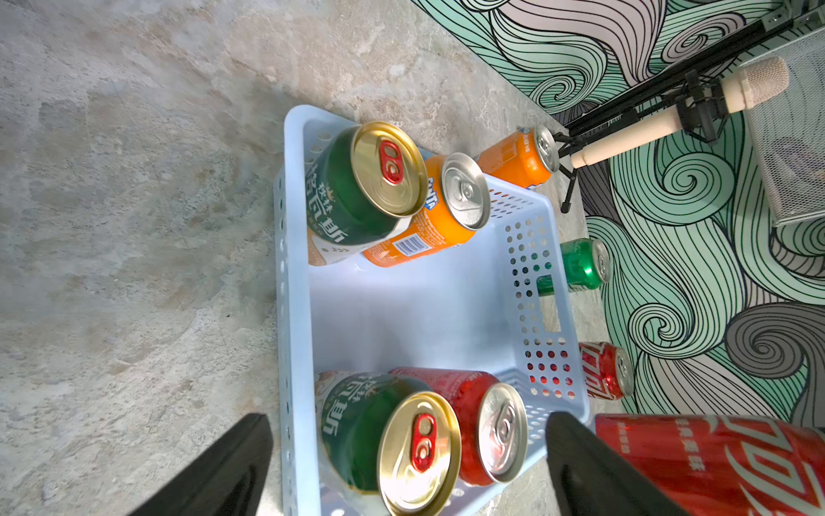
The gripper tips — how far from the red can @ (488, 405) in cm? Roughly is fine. Approximately 11 cm
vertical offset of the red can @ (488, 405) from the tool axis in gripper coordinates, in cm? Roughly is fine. Down 7 cm
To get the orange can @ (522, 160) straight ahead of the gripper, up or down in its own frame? Up
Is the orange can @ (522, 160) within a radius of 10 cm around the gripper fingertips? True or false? False
